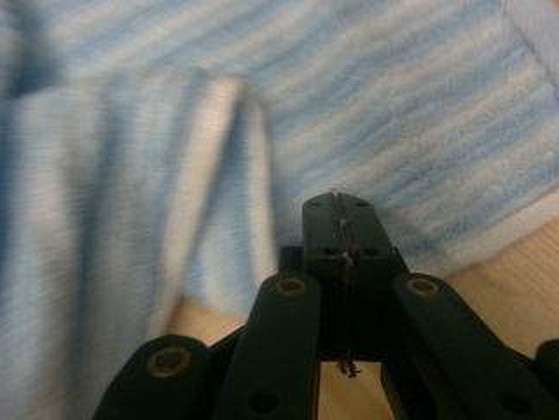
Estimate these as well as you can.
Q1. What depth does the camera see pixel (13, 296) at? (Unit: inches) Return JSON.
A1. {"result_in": 4.2}

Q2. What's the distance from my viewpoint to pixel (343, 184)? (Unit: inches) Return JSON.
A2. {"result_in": 4.2}

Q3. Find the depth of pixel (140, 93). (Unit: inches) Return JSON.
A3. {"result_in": 4.9}

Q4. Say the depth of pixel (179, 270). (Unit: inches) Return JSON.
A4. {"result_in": 4.2}

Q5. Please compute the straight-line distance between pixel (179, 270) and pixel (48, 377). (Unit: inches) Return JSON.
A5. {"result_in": 1.7}

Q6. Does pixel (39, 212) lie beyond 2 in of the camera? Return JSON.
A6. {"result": true}

